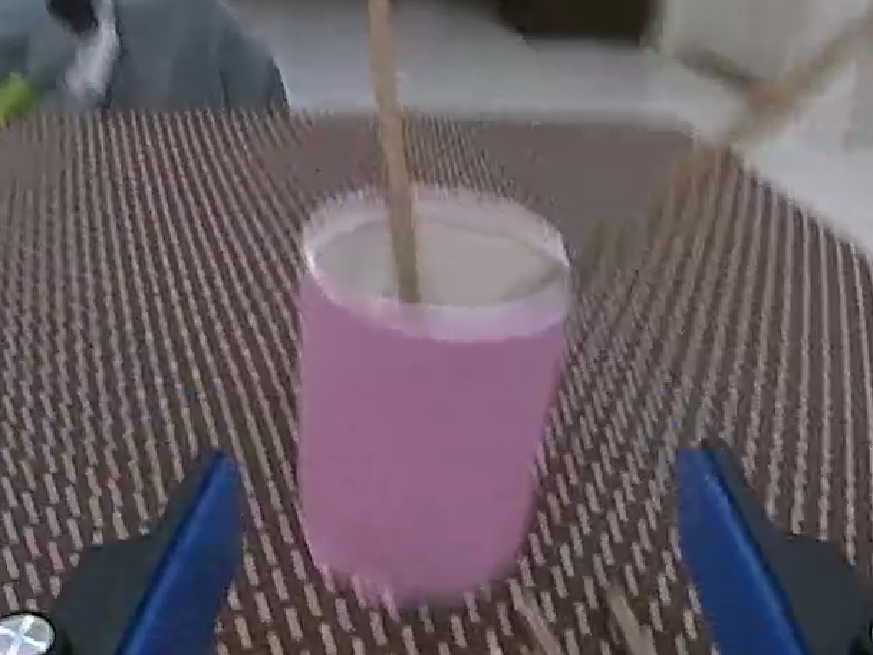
- the brown polka-dot cloth at (108, 323) or the pink cup at (419, 402) nearer to camera
(a) the brown polka-dot cloth
(b) the pink cup
- (b)
- how long the pink cup at (419, 402) in real life
(a) 32cm
(b) 14cm
(c) 21cm
- (b)
- Ignore everything else; how wide is the pink cup at (419, 402)?
(a) 14cm
(b) 8cm
- (b)
